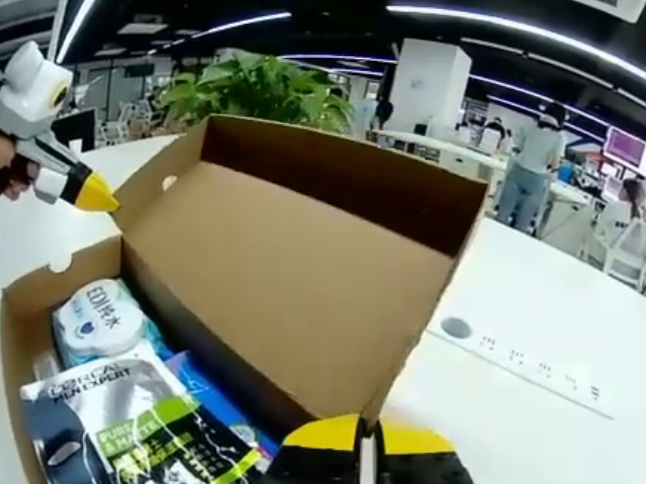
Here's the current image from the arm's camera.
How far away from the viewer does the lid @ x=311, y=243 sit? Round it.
21 cm
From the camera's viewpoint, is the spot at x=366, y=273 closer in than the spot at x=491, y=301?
yep
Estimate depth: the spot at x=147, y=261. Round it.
24 cm
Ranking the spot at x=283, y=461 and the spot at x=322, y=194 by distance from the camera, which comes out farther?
the spot at x=322, y=194
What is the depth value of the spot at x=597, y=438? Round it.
18 cm
